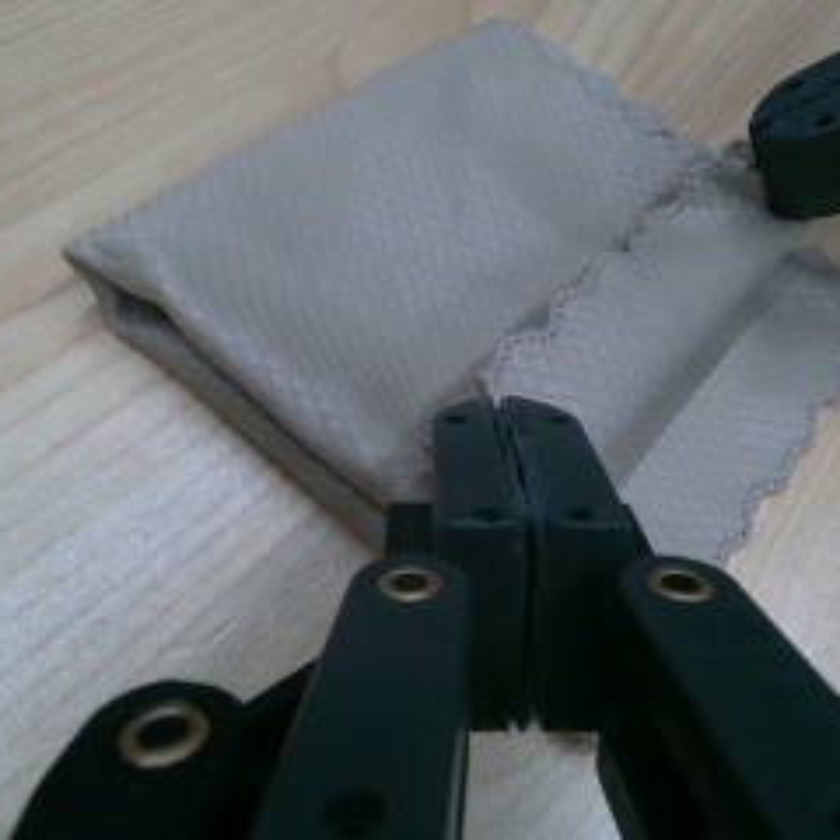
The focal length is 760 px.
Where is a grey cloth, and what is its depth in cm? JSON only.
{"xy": [470, 236], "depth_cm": 15.5}
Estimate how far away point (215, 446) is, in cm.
13.1
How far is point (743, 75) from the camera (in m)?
0.21
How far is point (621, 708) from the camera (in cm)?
7.2
